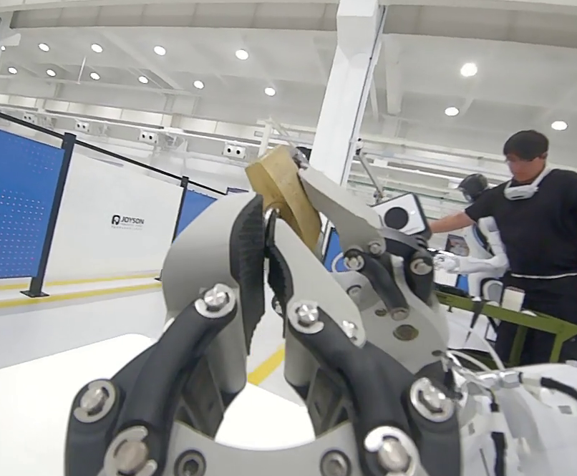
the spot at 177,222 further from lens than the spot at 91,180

Yes.

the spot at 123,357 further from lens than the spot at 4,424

Yes.

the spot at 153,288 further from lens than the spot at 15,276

Yes.

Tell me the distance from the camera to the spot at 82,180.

2.46 meters.

